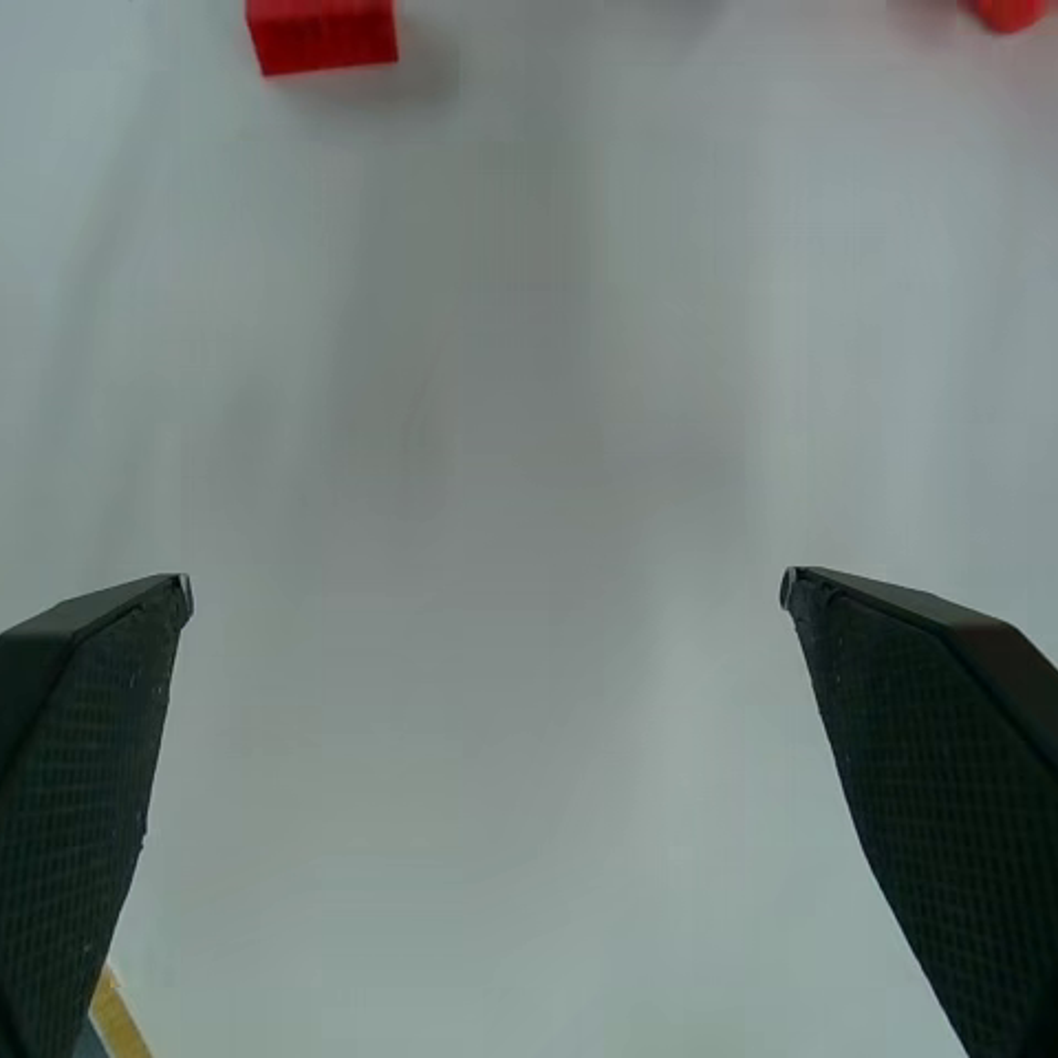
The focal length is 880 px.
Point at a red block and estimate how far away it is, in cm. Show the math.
Pixel: (294, 45)
Endpoints: (252, 38), (395, 38)
Span in pixels = 395 - 252 = 143 px
True span ≈ 3.2 cm
Depth = focal length × true span / span in pixels = 880 × 3.2 / 143 = 19.7 cm
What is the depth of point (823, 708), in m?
0.096
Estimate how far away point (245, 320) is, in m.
0.189
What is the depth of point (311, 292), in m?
0.190
